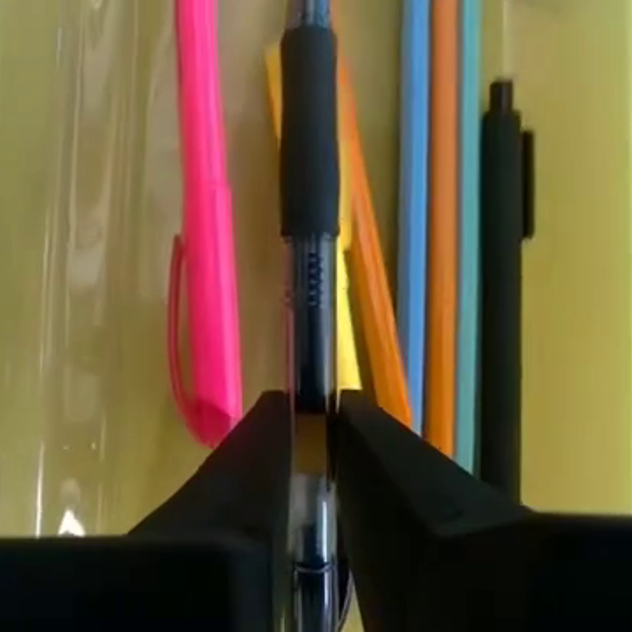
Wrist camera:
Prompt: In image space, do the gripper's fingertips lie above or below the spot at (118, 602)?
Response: above

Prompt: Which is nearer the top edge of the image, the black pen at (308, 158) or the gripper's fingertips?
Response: the black pen at (308, 158)

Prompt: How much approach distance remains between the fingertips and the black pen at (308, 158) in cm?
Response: 0.8

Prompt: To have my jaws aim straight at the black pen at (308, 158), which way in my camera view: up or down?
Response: up

